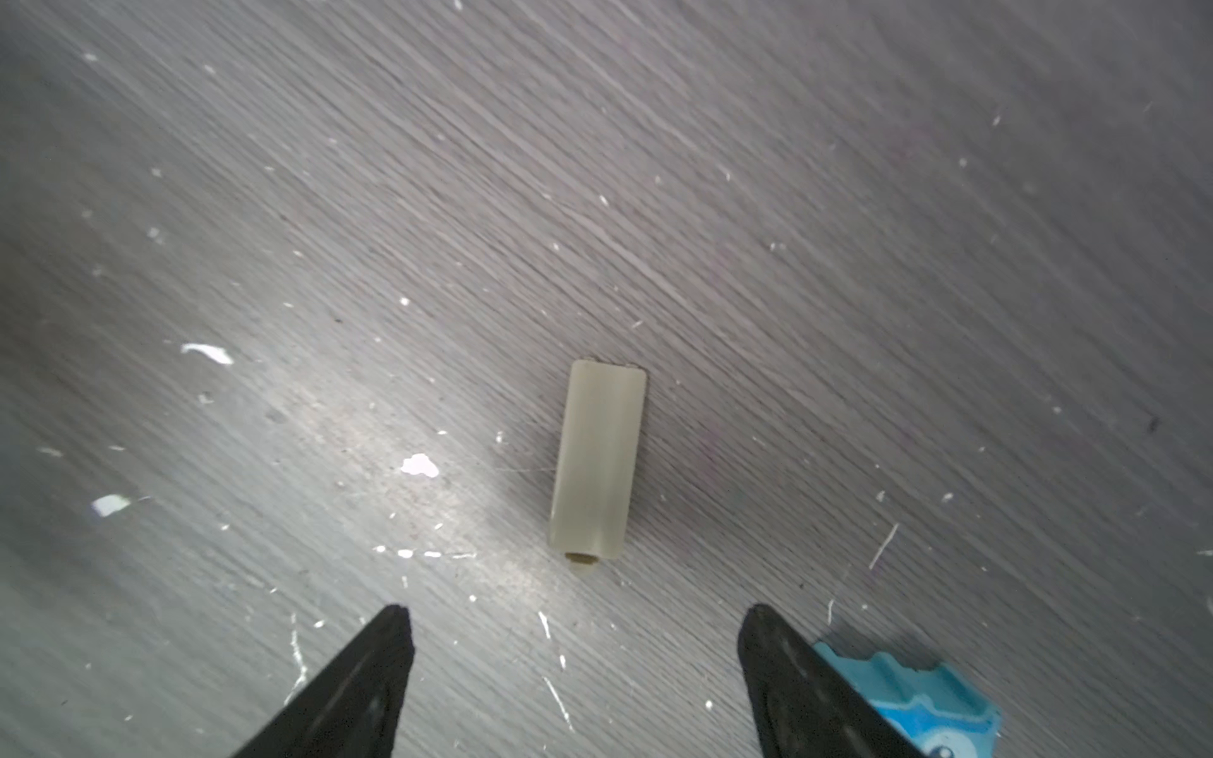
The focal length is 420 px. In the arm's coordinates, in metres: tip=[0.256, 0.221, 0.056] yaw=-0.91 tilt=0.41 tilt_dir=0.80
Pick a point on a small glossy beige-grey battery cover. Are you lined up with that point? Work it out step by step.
Small glossy beige-grey battery cover: at (604, 406)
Where the gripper would land: (581, 550)
Error right in the image ≈ 0.006 m
Error up in the image ≈ 0.041 m
Image right, in the arm's axes = (cos(yaw), sin(yaw)) = (cos(-0.91), sin(-0.91)) = (0.614, -0.790)
Image up, in the arm's axes = (-sin(yaw), cos(yaw)) = (0.790, 0.614)
Move = error right × image right + error up × image up = 0.006 × (0.614, -0.790) + 0.041 × (0.790, 0.614) = (0.036, 0.020) m
New position = tip + move = (0.256, 0.221) + (0.036, 0.020) = (0.292, 0.241) m
Length of the move = √(0.036² + 0.020²) = 0.041 m
Lined up (within 0.02 m)? 0.041 ≥ 0.02, so no
